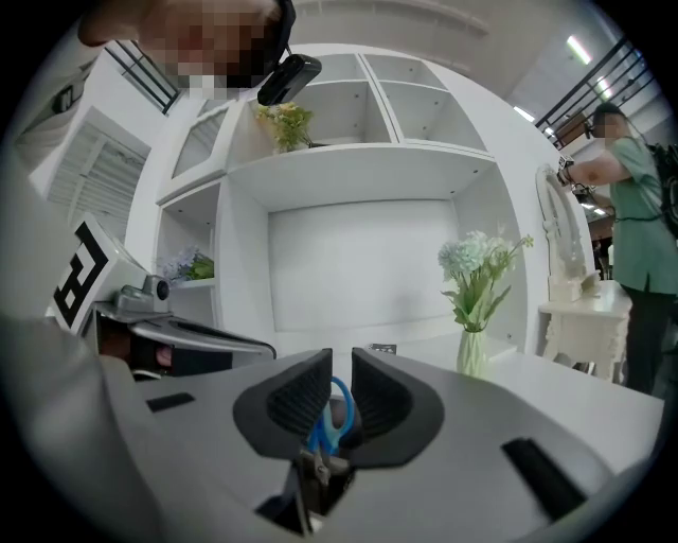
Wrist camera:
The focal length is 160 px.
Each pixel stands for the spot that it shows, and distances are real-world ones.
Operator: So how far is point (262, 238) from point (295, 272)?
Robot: 15.6 centimeters.
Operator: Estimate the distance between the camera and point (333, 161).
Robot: 32.7 centimeters.
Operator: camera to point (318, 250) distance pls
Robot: 53.3 centimeters.
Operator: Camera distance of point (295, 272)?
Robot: 52.9 centimeters.
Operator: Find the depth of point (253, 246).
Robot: 42.9 centimeters.
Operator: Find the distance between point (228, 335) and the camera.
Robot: 12.1 centimeters.
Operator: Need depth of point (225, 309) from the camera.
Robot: 28.9 centimeters.
